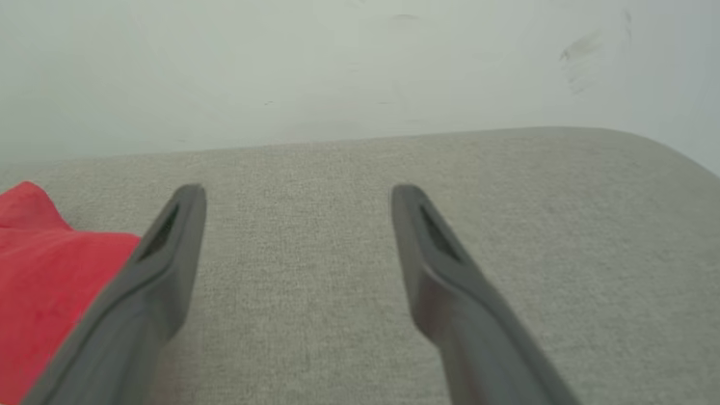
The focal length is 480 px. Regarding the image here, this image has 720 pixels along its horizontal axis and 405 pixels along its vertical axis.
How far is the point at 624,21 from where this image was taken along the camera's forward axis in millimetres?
557

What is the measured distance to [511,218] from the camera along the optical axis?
314mm

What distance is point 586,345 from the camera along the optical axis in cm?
23.3

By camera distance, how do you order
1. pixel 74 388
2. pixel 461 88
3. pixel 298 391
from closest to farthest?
pixel 74 388 < pixel 298 391 < pixel 461 88

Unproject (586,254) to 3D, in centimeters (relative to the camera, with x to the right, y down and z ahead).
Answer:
(12.7, 2.9, 28.8)

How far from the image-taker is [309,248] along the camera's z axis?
0.278m

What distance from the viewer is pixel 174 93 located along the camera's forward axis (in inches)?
20.77

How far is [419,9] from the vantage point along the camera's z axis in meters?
0.518

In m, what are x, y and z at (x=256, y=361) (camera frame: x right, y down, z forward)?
(-0.047, 0.072, 0.214)

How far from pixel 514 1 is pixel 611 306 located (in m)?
0.388

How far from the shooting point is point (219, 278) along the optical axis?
25.4cm

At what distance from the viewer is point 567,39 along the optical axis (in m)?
0.559

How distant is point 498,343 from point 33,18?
0.583 metres

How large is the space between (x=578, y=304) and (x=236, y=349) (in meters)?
0.171

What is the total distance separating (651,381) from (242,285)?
0.192 meters

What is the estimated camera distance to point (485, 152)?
1.290ft

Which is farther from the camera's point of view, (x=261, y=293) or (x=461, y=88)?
(x=461, y=88)

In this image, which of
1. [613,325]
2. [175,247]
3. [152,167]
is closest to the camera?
[175,247]

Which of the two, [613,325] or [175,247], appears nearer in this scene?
[175,247]

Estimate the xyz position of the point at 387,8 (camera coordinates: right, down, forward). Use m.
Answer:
(0.030, -0.213, 0.512)

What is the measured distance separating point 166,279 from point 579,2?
0.584 meters

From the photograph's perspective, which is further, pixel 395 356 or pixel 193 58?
pixel 193 58

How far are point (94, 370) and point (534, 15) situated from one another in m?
0.577
